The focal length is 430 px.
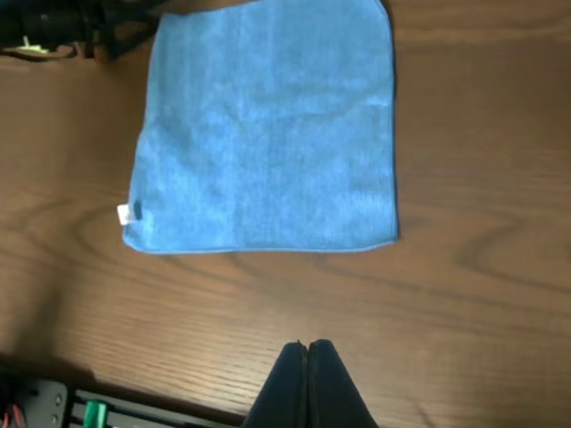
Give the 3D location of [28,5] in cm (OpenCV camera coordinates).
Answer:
(-25.1, -20.3, 42.7)

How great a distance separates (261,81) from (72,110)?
0.267m

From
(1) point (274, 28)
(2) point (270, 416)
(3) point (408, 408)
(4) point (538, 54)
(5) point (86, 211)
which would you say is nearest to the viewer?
(2) point (270, 416)

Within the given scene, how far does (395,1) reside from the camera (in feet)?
1.480

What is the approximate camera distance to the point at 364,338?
1.281 feet

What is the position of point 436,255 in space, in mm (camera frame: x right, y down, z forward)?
(138, 37, 385)

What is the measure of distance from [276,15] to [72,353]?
44.9cm

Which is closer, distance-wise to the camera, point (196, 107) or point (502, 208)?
point (502, 208)

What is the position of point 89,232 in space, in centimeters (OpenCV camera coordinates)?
(-23.2, 2.2, 51.8)

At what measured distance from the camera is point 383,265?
399 mm

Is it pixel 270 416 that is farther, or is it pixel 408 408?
pixel 408 408

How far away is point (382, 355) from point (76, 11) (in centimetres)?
45.5

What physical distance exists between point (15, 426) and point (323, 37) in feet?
1.731

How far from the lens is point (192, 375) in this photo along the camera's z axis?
43.9 cm

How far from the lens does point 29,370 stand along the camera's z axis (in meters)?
0.506

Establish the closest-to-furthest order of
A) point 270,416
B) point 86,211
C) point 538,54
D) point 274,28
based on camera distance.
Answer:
point 270,416 < point 538,54 < point 274,28 < point 86,211

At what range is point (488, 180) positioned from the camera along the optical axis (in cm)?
38.4

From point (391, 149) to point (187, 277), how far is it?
250 millimetres

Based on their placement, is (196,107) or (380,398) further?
(196,107)

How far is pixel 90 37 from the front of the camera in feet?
1.504

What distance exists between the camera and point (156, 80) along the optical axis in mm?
531

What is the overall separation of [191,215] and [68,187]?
0.185m

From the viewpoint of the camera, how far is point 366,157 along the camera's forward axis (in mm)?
422
